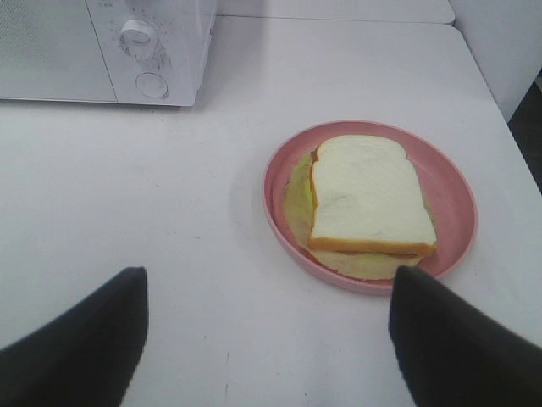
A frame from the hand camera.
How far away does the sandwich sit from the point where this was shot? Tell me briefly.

Its depth is about 39.2cm.

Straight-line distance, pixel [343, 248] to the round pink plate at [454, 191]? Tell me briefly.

Looks like 15.3cm.

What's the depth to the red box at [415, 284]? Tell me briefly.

I don't see a red box.

